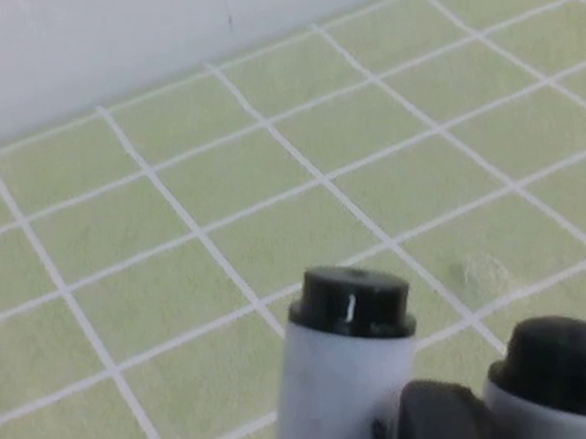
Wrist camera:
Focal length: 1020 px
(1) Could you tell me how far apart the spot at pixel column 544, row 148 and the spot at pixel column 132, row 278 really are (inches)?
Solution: About 5.7 in.
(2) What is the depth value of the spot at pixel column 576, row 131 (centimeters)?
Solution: 36.3 cm.
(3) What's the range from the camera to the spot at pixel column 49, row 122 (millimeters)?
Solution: 395 mm, roughly.
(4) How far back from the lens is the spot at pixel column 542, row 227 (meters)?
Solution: Looks like 0.328 m.
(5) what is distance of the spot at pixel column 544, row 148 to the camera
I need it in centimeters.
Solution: Approximately 35.8 cm.
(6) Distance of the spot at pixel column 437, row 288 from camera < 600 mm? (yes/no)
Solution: Yes
